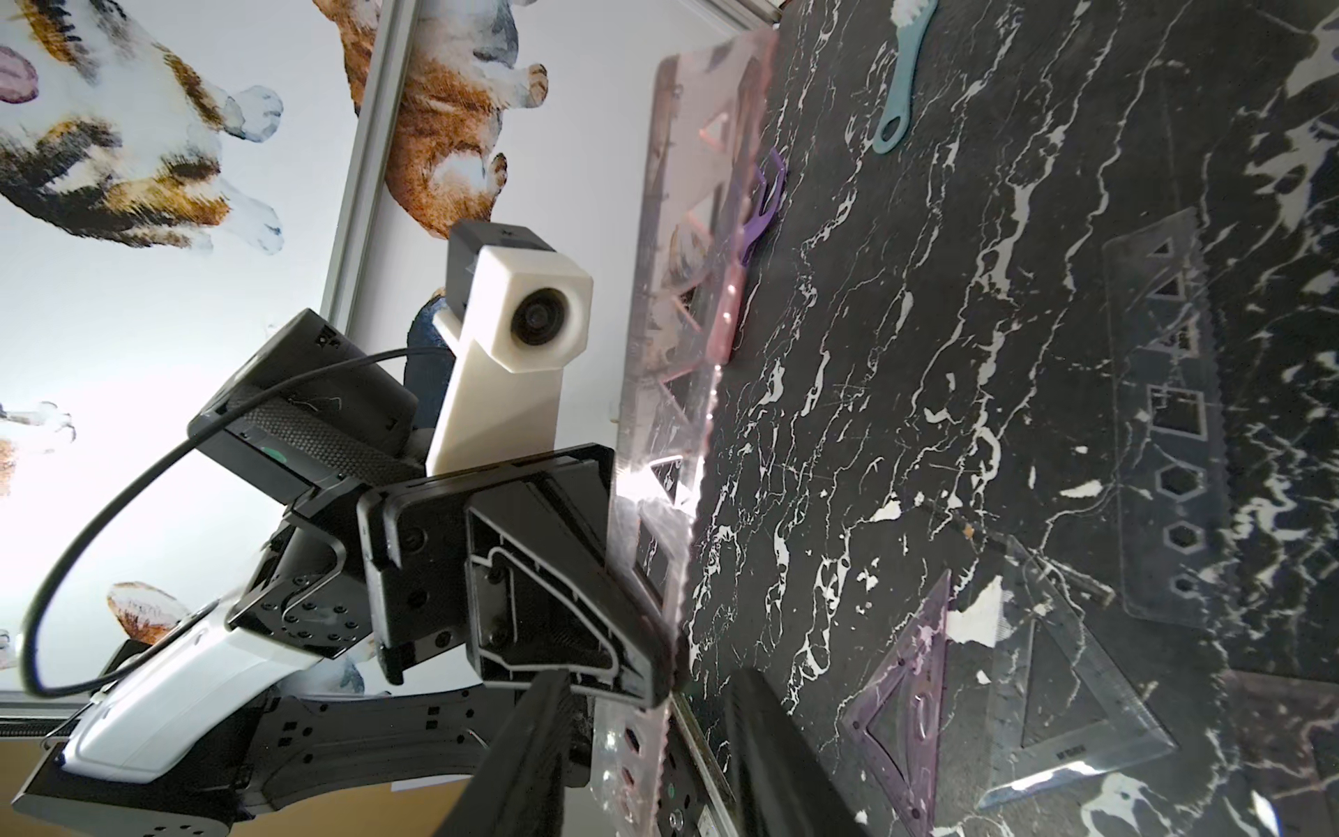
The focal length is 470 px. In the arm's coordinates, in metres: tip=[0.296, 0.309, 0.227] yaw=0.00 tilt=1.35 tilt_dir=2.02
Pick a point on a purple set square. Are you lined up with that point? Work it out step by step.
Purple set square: pixel (905, 689)
Spot straight below the gripper: (1153, 735)
Error right in the image ≈ -0.100 m
Error up in the image ≈ 0.024 m
Image right, in the arm's axes = (cos(yaw), sin(yaw)) = (cos(0.00), sin(0.00)) = (1.000, 0.000)
Image up, in the arm's axes = (-sin(yaw), cos(yaw)) = (0.000, 1.000)
Move = error right × image right + error up × image up = -0.100 × (1.000, 0.000) + 0.024 × (0.000, 1.000) = (-0.100, 0.024) m
New position = tip + move = (0.296, 0.309) + (-0.100, 0.024) = (0.196, 0.333) m
Distance to move = √((-0.100)² + 0.024²) = 0.103 m
Lined up (within 0.02 m)? 0.103 ≥ 0.02, so no
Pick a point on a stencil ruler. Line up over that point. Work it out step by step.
Stencil ruler: pixel (1167, 434)
Spot straight below the gripper: (1153, 735)
Error right in the image ≈ 0.052 m
Error up in the image ≈ 0.095 m
Image right, in the arm's axes = (cos(yaw), sin(yaw)) = (cos(0.00), sin(0.00)) = (1.000, 0.000)
Image up, in the arm's axes = (-sin(yaw), cos(yaw)) = (0.000, 1.000)
Move = error right × image right + error up × image up = 0.052 × (1.000, 0.000) + 0.095 × (0.000, 1.000) = (0.052, 0.095) m
New position = tip + move = (0.296, 0.309) + (0.052, 0.095) = (0.348, 0.404) m
Distance to move = √(0.052² + 0.095²) = 0.108 m
Lined up to begin with (within 0.02 m)? 0.108 ≥ 0.02, so no
